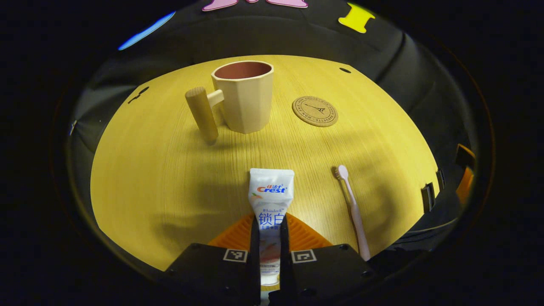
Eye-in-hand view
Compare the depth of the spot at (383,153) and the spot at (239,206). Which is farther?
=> The spot at (383,153), I'd say.
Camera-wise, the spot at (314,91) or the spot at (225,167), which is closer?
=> Pretty sure it's the spot at (225,167).
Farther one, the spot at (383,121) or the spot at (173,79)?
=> The spot at (173,79) lies farther out.
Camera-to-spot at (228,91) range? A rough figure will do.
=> 128 mm.
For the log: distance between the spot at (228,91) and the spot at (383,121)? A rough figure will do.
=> I get 350 mm.
